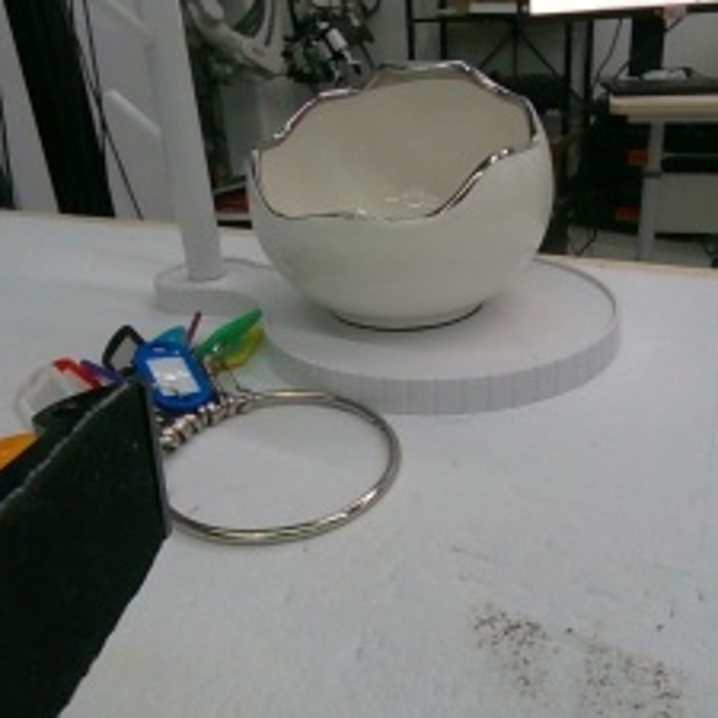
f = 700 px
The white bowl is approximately five inches in width.
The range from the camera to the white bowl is fourteen inches.
